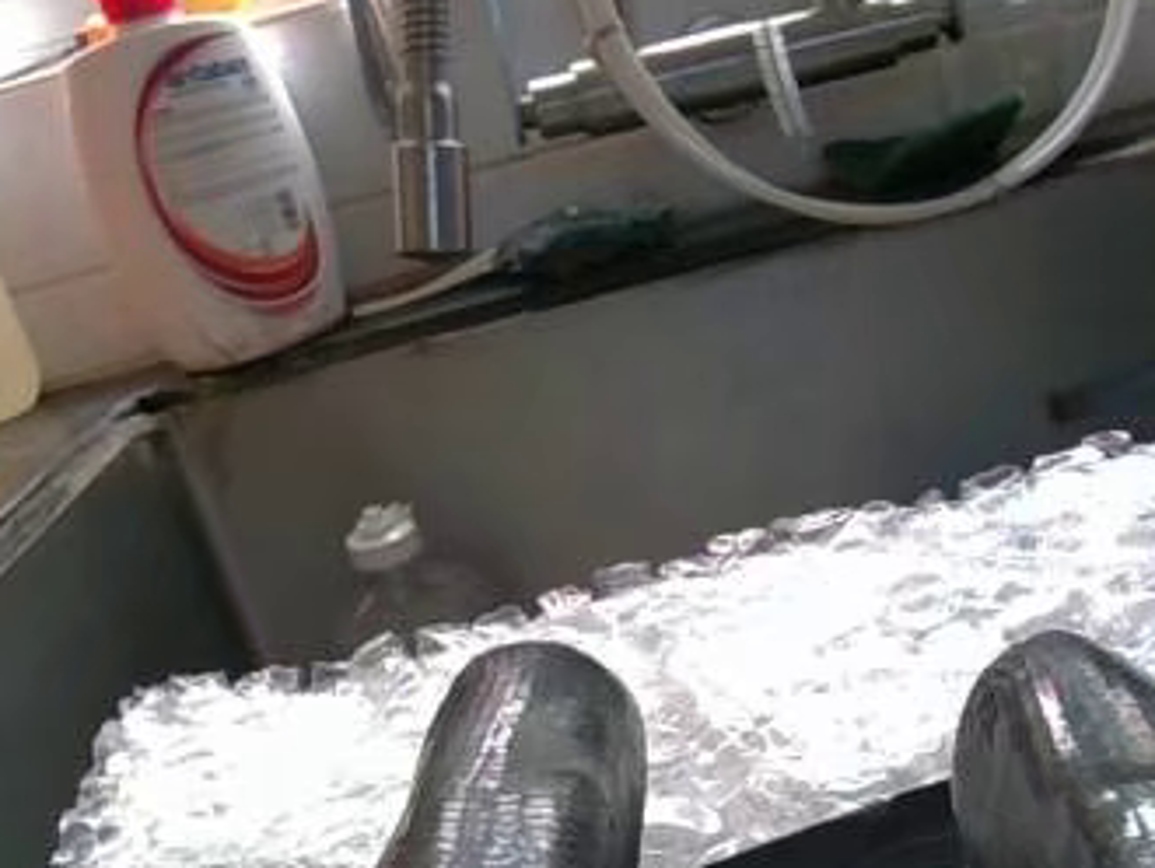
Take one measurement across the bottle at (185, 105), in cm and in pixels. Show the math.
Physical span ≈ 8.0 cm
Edges: (77, 145), (271, 74)
Span in pixels = √((271 - 77)² + (145 - 74)²) = 207 px
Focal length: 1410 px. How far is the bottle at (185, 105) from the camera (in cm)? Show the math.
Distance from the camera = focal length · physical span / span in pixels = 1410 · 8.0 / 207 = 54.5 cm
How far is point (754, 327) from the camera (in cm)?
58.7
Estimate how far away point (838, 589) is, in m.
0.18
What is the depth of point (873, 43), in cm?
56.1
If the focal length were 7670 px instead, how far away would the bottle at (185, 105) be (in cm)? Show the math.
Distance from the camera = focal length · physical span / span in pixels = 7670 · 8.0 / 207 = 296.4 cm
